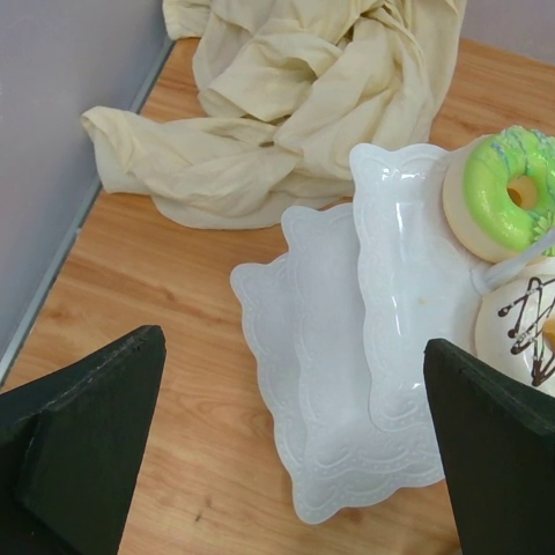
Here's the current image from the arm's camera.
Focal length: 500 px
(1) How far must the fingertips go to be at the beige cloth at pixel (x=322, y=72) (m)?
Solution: approximately 0.415 m
